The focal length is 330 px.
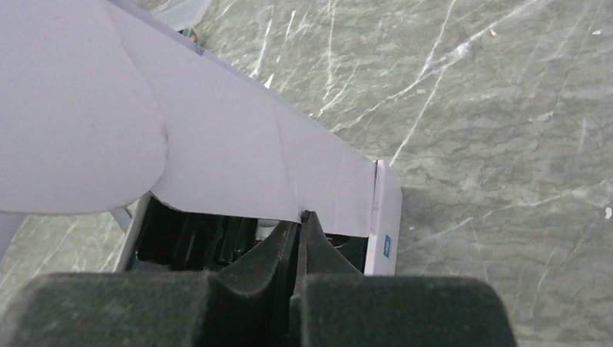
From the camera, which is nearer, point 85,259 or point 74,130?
point 74,130

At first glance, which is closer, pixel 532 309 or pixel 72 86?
pixel 72 86

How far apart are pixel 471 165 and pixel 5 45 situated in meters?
0.283

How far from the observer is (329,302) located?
3.1 cm

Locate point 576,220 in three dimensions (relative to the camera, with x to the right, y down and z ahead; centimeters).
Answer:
(18.5, 3.2, 22.1)

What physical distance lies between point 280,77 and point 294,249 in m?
0.366

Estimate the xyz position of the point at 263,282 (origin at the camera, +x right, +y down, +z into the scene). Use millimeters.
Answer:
(-9, 23, 71)

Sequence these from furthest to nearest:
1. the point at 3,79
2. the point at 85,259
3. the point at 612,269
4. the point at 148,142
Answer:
the point at 85,259 → the point at 612,269 → the point at 148,142 → the point at 3,79

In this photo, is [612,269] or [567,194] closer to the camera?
[612,269]

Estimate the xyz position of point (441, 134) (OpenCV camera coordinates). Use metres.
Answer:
(0.120, -0.035, 0.295)

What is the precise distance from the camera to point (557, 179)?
23.6 centimetres

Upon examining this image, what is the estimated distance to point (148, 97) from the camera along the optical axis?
0.301 feet

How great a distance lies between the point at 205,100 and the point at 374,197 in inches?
5.91

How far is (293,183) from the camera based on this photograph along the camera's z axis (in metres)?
0.147

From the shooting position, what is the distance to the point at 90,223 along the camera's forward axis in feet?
1.691

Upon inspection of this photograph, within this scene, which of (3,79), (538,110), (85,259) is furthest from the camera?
(85,259)

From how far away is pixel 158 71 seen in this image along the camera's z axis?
95 mm

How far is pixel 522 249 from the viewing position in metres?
0.230

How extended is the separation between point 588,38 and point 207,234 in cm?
37.0

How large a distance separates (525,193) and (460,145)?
0.209 ft

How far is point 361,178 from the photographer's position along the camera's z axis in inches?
8.34

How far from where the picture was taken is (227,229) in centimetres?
30.7

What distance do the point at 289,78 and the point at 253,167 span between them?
320 mm
